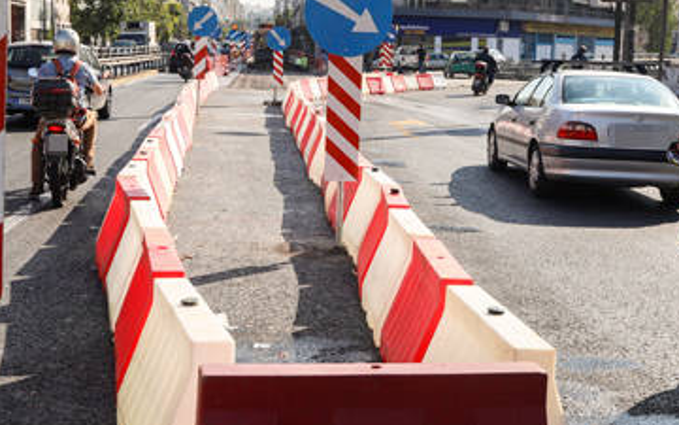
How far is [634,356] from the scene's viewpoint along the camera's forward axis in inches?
237

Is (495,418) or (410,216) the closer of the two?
(495,418)

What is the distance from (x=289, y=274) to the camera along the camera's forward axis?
7.83 meters

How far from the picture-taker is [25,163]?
14280 mm

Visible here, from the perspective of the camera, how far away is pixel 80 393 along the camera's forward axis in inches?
195

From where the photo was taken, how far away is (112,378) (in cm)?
519

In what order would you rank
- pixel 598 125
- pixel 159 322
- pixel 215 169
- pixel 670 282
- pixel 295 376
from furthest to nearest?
pixel 215 169 > pixel 598 125 > pixel 670 282 > pixel 159 322 > pixel 295 376

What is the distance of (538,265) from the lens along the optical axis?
8.51 m

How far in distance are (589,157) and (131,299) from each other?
297 inches

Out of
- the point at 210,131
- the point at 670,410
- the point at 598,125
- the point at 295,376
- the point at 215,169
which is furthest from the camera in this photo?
the point at 210,131

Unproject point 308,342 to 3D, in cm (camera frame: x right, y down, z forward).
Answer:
(-18, 74, 600)

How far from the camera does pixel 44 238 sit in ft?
29.0

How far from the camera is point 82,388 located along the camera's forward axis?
5.03m

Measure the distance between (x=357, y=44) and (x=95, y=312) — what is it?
360 cm

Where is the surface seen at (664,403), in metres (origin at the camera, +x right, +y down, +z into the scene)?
(1.55, 0.91, 5.23)

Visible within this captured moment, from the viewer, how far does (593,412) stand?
5.03m

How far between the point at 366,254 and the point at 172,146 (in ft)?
20.0

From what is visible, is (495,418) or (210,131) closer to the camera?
(495,418)

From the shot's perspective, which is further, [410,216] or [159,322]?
[410,216]

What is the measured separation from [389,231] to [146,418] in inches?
117

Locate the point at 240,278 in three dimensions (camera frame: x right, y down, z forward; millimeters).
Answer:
(-721, 479, 7645)

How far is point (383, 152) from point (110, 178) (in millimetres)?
5662

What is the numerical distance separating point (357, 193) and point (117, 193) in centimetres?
217
